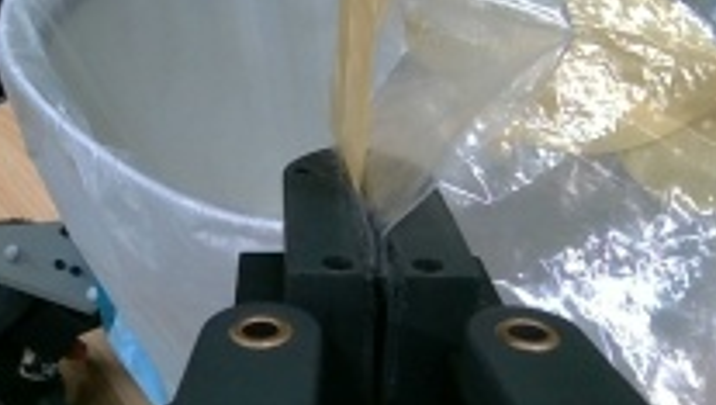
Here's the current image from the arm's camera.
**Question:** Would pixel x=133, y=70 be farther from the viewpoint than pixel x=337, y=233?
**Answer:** yes

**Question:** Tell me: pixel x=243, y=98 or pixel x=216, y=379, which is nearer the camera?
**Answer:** pixel x=216, y=379

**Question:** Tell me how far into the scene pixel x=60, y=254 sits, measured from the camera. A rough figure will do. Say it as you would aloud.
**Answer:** thirty centimetres

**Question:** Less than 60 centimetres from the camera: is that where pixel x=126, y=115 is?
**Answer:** yes

